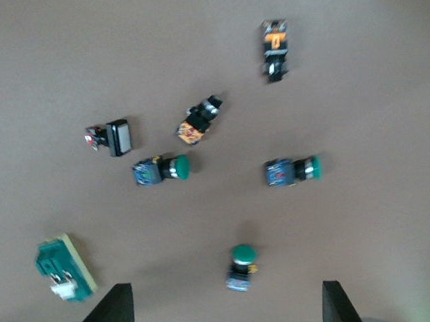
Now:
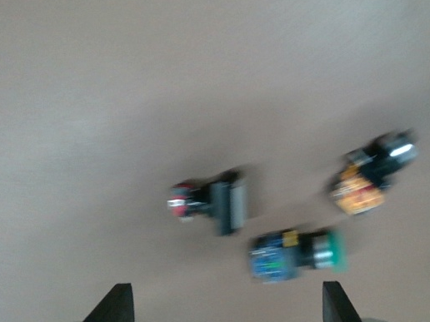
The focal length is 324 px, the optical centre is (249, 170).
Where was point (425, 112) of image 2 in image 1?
[230, 85]
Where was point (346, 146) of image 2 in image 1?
[187, 104]
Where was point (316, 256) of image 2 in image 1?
[170, 170]
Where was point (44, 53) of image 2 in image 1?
[3, 43]
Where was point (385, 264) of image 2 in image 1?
[220, 178]
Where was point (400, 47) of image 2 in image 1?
[211, 46]
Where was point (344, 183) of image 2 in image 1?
[181, 125]
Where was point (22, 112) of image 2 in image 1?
out of view
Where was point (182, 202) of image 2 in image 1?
[91, 136]
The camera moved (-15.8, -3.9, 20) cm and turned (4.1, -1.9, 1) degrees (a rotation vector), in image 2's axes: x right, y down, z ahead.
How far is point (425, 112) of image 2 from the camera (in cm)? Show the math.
Same point in image 1: (230, 85)
Lens distortion: small
With the camera's turn undone = (230, 85) rotated by (-4.1, 1.9, -1) degrees = (240, 110)
Disparity in x = 240 - 425 = -185 px
Pixels from centre = 240 - 249 = -9 px
Depth = (focal length * move right - pixels from centre * move ahead) / disparity = (324 * (-15.8) - (-9) * 20) / (-185) = (-5119.2 - (-180)) / (-185) = -4939.2 / (-185) = 26.7 cm
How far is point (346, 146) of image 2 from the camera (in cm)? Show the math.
Same point in image 1: (187, 104)
Lens distortion: small
With the camera's turn undone = (187, 104) rotated by (-4.1, 1.9, -1) degrees = (198, 129)
Disparity in x = 198 - 346 = -148 px
Pixels from centre = 198 - 249 = -51 px
Depth = (focal length * move right - pixels from centre * move ahead) / disparity = (324 * (-15.8) - (-51) * 20) / (-148) = (-5119.2 - (-1020)) / (-148) = -4099.2 / (-148) = 27.7 cm
